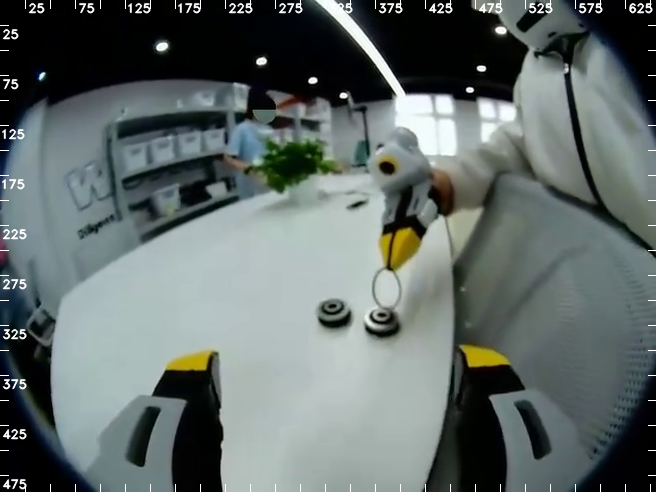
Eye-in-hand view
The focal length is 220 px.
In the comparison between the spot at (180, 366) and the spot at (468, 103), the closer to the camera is the spot at (180, 366).
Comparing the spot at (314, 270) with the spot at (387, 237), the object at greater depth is the spot at (314, 270).
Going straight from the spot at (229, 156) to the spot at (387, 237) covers one hundred sixty-eight centimetres.
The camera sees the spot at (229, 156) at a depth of one hundred forty-eight centimetres.
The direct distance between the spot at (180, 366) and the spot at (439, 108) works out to five hundred forty-seven centimetres.
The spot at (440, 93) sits three hundred fifty-one centimetres from the camera.
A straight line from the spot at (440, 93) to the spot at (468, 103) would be seventy centimetres long.
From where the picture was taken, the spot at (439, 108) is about three hundred sixty-nine centimetres away.
